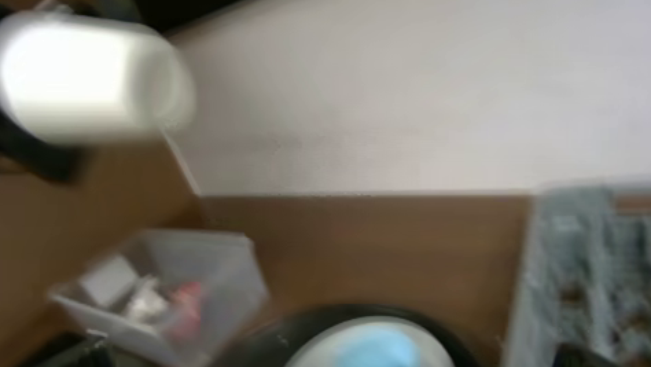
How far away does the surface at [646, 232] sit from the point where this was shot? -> It's about 17 inches away.
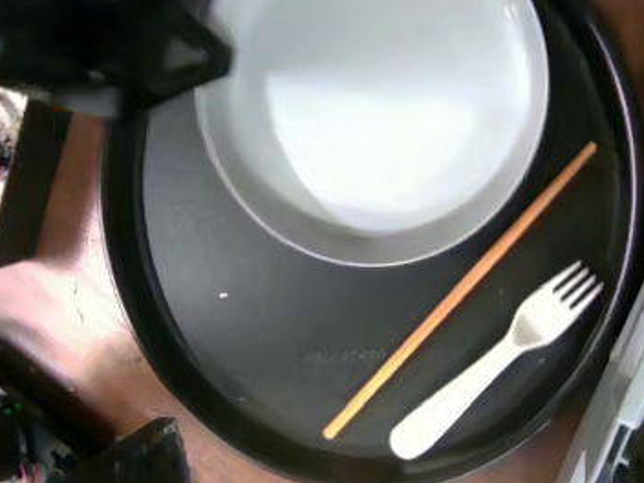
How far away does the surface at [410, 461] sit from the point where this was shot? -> It's about 14 inches away.
